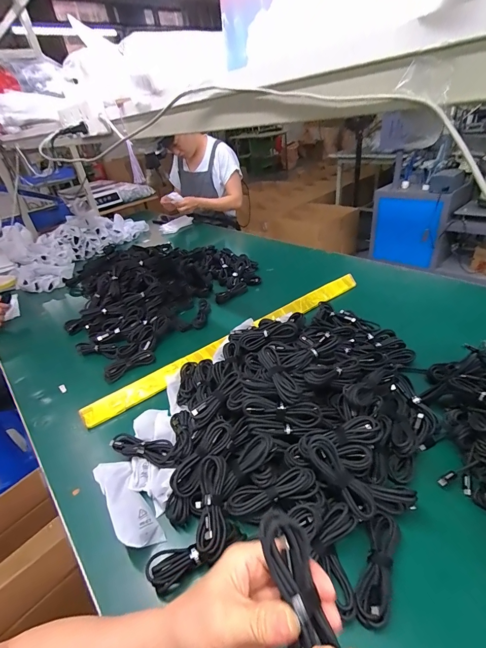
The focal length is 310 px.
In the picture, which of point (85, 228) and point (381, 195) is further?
point (381, 195)

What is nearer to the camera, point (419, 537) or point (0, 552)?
point (419, 537)

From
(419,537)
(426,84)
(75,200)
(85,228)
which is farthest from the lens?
(75,200)

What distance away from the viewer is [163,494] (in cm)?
44.3

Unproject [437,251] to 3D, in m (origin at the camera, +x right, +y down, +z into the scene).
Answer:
(1.365, -0.508, 2.215)

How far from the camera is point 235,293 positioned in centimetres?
96.1

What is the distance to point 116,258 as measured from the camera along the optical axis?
993mm

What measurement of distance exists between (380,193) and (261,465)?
92.68 inches

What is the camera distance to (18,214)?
1.632 meters

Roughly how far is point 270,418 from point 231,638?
0.259m

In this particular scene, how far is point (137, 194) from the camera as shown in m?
1.968

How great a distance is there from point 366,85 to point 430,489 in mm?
493

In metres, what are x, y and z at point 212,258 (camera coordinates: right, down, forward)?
(-0.108, -0.231, 1.105)

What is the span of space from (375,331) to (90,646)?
64.9 centimetres

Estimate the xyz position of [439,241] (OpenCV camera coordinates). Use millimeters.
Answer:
(1326, -559, 2125)

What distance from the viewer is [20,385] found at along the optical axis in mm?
703

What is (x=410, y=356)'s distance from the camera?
62.2 centimetres

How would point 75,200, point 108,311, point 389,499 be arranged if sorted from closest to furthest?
point 389,499, point 108,311, point 75,200

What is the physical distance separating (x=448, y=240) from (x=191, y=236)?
1.749 meters

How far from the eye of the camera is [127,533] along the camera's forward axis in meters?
0.394

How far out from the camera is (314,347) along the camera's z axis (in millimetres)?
522

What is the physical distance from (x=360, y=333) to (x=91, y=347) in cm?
64.3

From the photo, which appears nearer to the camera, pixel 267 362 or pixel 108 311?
pixel 267 362
